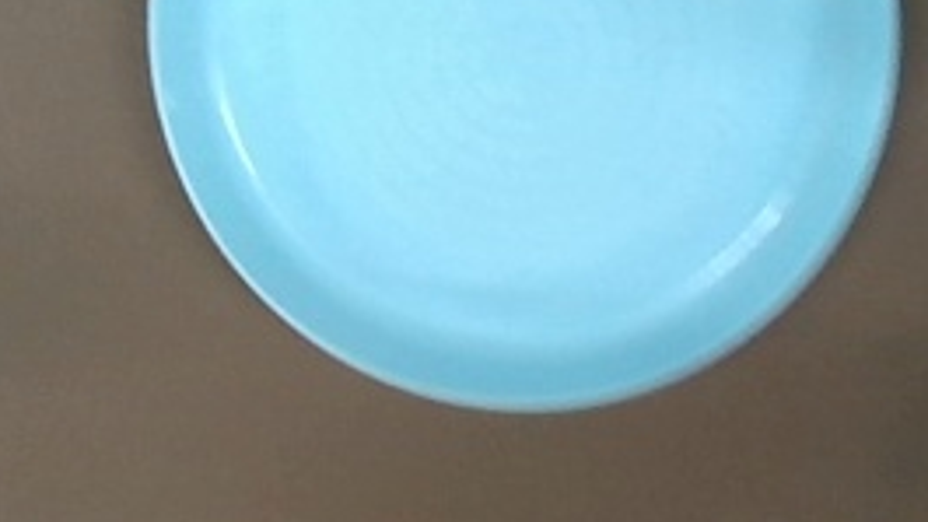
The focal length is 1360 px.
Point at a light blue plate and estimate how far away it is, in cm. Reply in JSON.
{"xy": [523, 12], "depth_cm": 34.7}
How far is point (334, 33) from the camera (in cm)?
34.8
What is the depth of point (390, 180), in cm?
36.4
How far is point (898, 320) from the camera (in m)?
0.39
